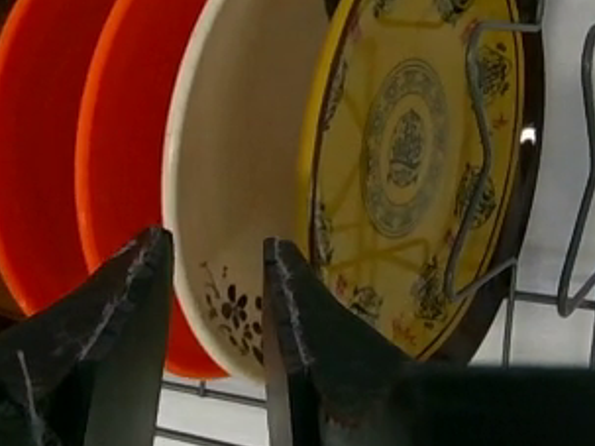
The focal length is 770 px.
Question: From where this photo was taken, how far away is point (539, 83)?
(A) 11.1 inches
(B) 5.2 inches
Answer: A

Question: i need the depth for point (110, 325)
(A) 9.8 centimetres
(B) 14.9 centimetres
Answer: A

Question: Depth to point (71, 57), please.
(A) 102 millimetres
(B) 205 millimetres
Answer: B

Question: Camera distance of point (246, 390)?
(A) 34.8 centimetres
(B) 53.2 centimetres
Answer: A

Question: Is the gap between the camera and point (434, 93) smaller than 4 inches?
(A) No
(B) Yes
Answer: A

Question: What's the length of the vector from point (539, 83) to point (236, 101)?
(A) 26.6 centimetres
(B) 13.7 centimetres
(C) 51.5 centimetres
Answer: B

